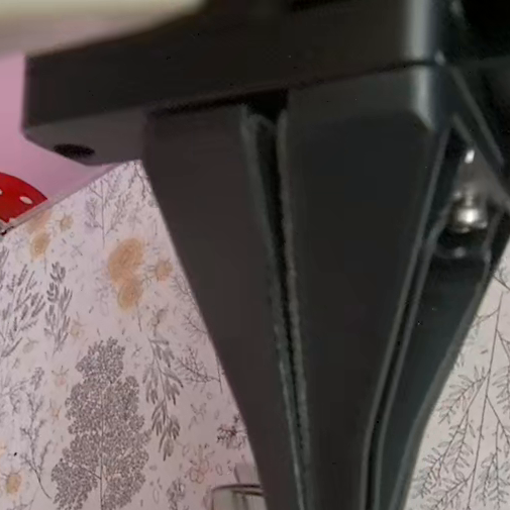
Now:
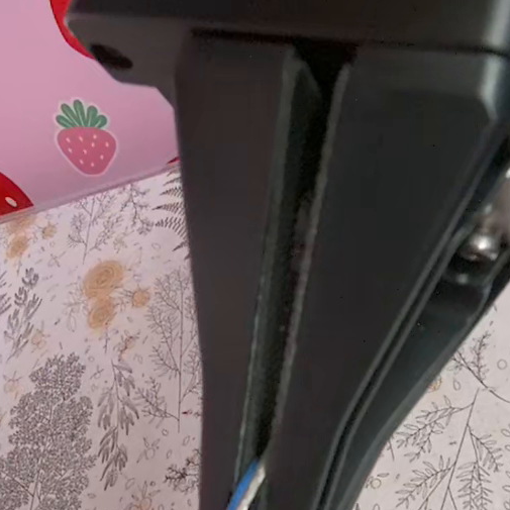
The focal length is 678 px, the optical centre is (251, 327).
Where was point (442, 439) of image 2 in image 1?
[473, 350]
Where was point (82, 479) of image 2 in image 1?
[141, 454]
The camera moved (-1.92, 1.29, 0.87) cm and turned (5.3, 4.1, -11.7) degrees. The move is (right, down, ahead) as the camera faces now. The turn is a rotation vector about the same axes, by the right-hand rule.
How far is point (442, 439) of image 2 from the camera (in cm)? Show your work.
In image 1: (473, 350)
Lens distortion: small, but non-square pixels can throw off triangulation
Depth by eye ~ 41.8 cm
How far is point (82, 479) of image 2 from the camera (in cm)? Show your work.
In image 1: (141, 454)
Lens distortion: small, but non-square pixels can throw off triangulation
Depth by eye ~ 51.2 cm
